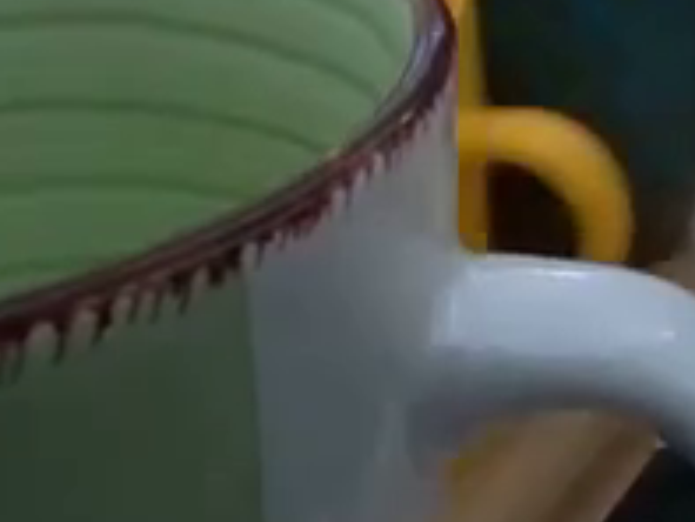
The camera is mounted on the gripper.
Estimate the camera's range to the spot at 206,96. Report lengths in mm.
Roughly 131mm.
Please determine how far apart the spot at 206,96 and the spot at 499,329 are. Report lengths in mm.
About 56mm apart.
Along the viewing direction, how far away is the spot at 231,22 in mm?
The spot at 231,22 sits about 125mm away.
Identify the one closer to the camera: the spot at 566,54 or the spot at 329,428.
The nearer one is the spot at 329,428.
